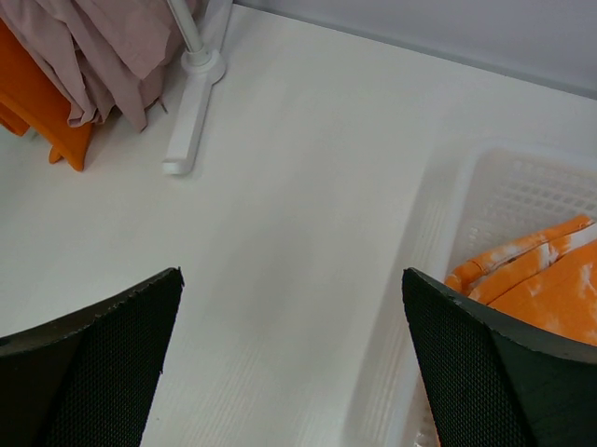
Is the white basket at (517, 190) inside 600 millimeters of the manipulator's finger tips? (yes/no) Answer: yes
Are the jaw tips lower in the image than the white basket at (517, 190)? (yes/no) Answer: yes
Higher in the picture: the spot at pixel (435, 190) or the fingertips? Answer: the spot at pixel (435, 190)
